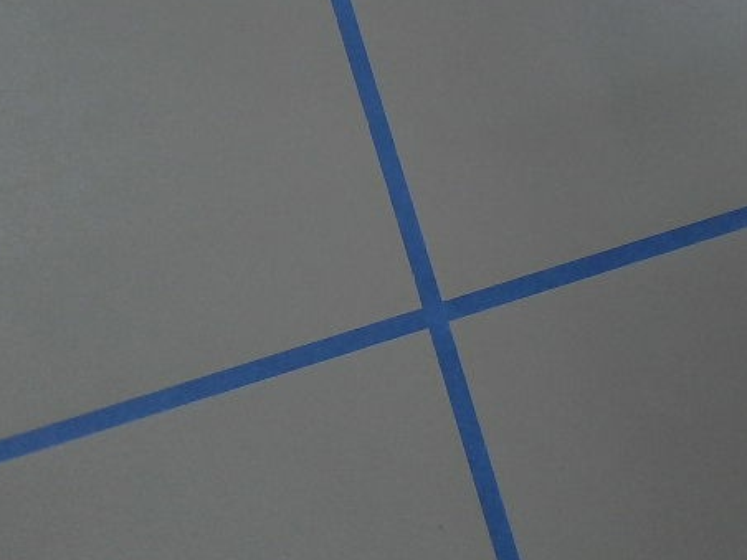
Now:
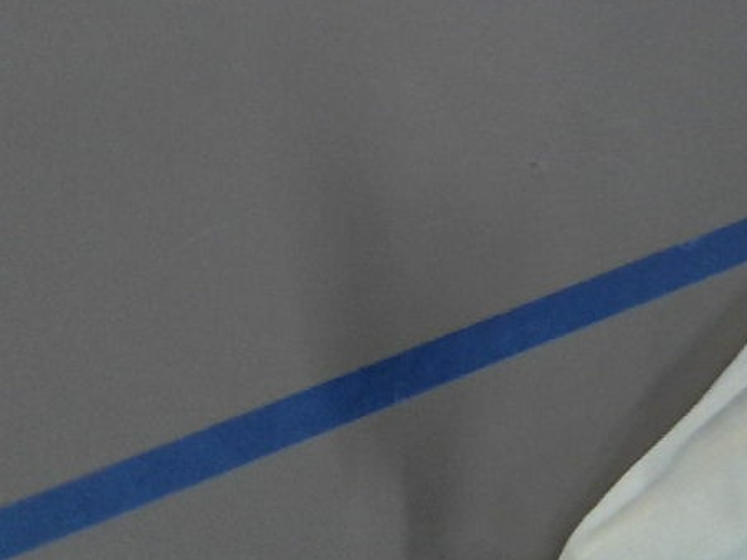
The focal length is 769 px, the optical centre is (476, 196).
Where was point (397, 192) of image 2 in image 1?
[740, 140]
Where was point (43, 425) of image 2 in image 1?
[602, 226]
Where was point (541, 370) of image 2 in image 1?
out of view
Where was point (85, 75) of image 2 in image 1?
[613, 91]
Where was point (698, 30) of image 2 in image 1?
out of view
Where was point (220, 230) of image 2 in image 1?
[667, 153]
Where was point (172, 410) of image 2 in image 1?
[651, 224]
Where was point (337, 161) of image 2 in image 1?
[714, 126]
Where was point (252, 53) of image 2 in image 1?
[677, 82]
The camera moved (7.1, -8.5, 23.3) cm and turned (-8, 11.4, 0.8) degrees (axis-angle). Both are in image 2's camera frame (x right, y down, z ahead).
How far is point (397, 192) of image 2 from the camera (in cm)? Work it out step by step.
In image 1: (740, 140)
Lens distortion: small
With the camera's turn undone = (740, 140) rotated by (8, -11.4, -0.8) degrees = (580, 33)
Parallax in x = 580 − 397 = 183 px
Pixels from centre = 580 − 476 = 104 px
Depth = (focal length × move right − pixels from centre × move ahead) ÷ parallax = (769 × 7.1 − 104 × 23.3) ÷ 183 = (5459.9 − 2423.2) ÷ 183 = 3036.7 ÷ 183 = 16.6 cm
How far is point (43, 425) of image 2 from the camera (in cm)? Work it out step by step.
In image 1: (602, 226)
Lens distortion: small
With the camera's turn undone = (602, 226) rotated by (8, -11.4, -0.8) degrees = (447, 118)
Parallax in x = 447 − 43 = 404 px
Pixels from centre = 447 − 476 = -29 px
Depth = (focal length × move right − pixels from centre × move ahead) ÷ parallax = (769 × 7.1 − (-29) × 23.3) ÷ 404 = (5459.9 − (-675.7)) ÷ 404 = 6135.6 ÷ 404 = 15.2 cm
